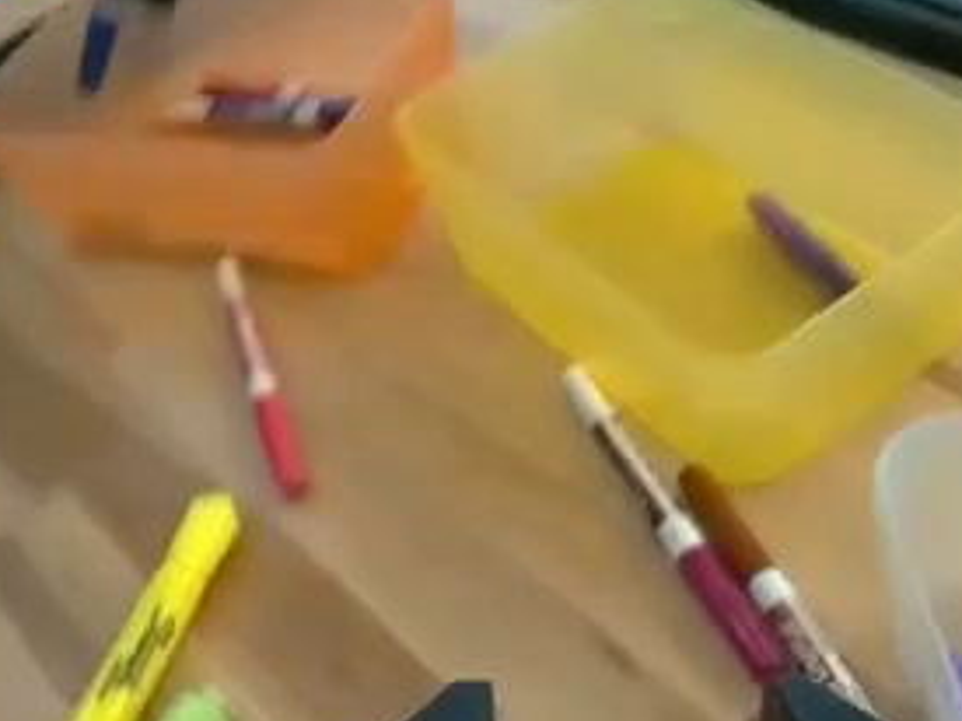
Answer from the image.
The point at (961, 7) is 18 mm above the work surface.
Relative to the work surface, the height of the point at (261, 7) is 43 mm.
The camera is 286 mm above the work surface.
